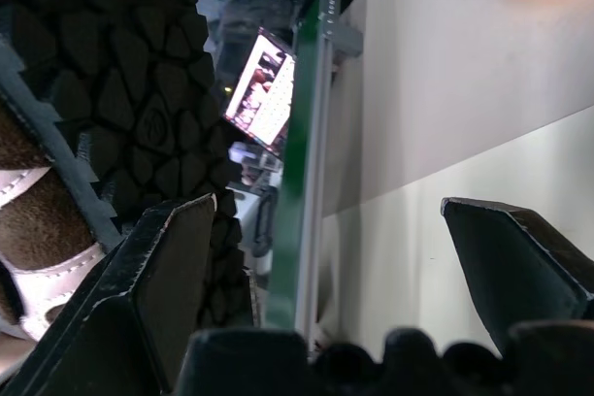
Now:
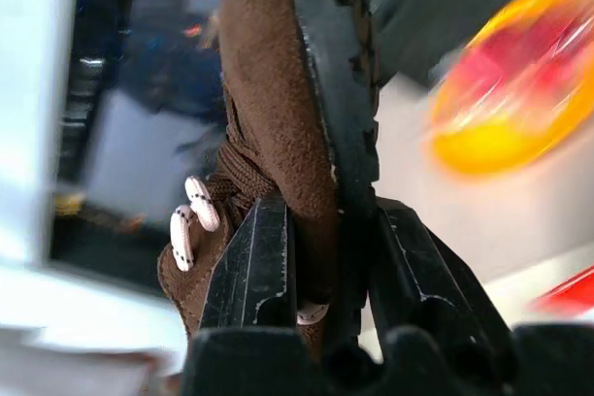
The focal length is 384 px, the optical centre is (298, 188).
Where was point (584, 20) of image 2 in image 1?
out of view
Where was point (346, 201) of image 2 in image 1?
moved
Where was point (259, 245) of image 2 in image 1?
on the gripper
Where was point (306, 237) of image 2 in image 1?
moved
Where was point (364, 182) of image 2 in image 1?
moved
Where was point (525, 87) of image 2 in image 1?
out of view
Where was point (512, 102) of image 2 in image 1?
out of view
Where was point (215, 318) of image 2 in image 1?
on the gripper
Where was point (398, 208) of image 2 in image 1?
on the gripper
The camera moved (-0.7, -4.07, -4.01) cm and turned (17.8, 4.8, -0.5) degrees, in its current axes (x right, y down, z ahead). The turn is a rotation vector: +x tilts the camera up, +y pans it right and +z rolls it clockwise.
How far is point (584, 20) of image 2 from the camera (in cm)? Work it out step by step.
Same point in image 1: out of view, so can't triangulate
Depth ≈ 27.9 cm
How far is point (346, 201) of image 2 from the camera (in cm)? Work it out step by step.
Same point in image 1: it moved, so can't triangulate
Depth ≈ 7.5 cm
